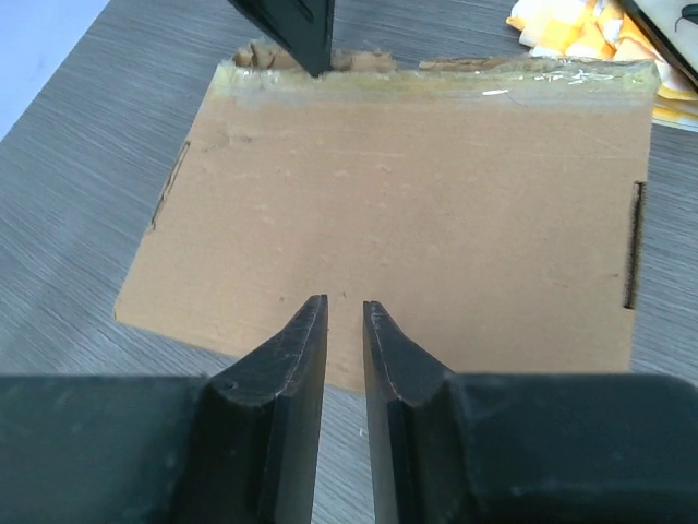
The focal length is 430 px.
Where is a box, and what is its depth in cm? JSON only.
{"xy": [464, 193], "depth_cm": 21.4}
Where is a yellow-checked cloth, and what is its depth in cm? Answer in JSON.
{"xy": [558, 27], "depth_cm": 28.9}
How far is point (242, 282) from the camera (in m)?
0.23
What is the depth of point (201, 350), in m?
0.29
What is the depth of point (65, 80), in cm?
44.0
